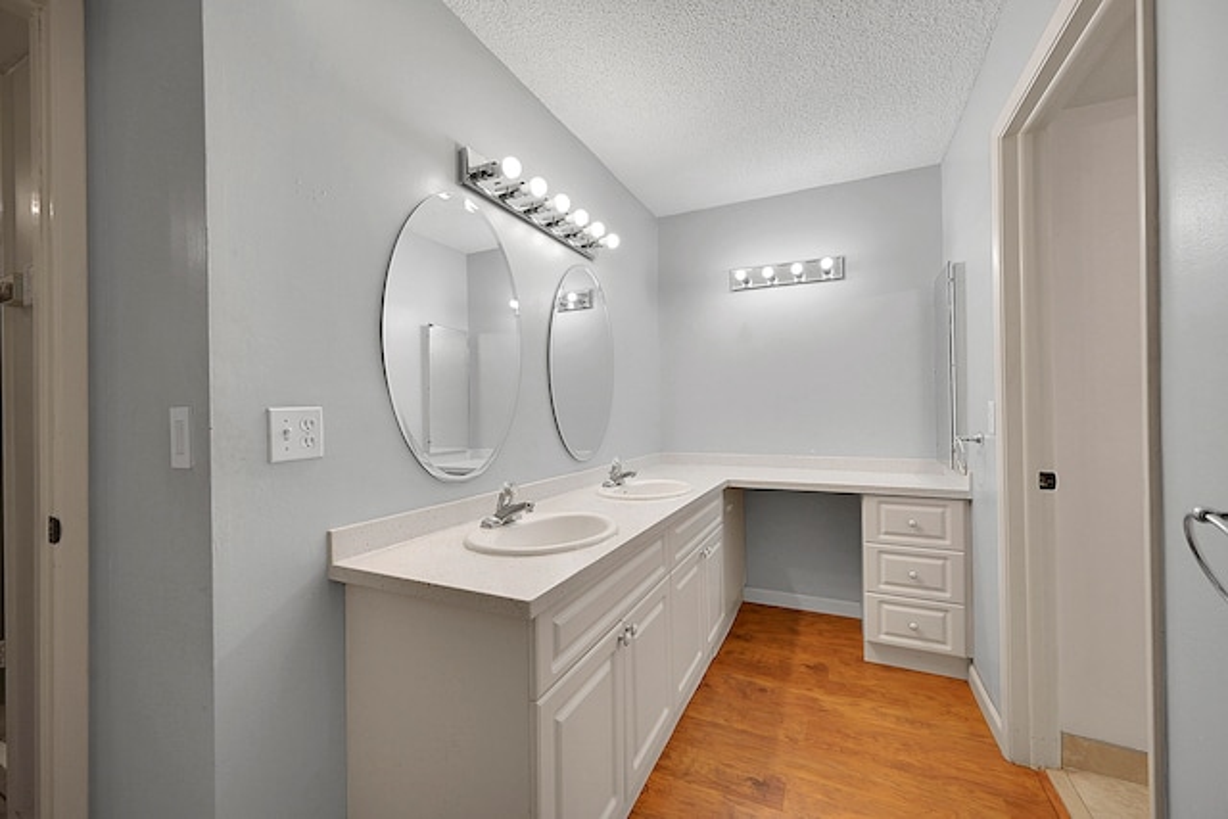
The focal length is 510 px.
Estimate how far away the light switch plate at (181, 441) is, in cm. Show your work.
Edge pixels: (179, 406), (181, 469)
Real size ≈ 12.7 cm
Size in the image = √((181 − 179)² + (469 − 406)²) = 63 px
Depth = focal length × real size / size in the image = 510 × 12.7 / 63 = 102.8 cm
